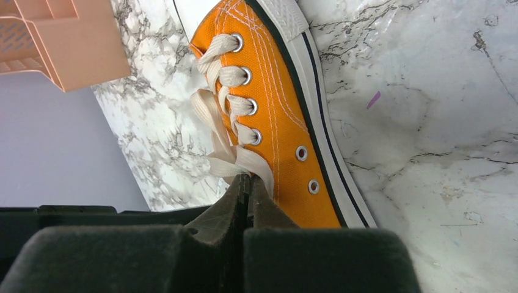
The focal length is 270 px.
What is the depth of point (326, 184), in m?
0.151
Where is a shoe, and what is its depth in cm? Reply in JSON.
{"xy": [261, 108], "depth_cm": 14.1}
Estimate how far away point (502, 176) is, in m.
0.116
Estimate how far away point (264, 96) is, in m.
0.139
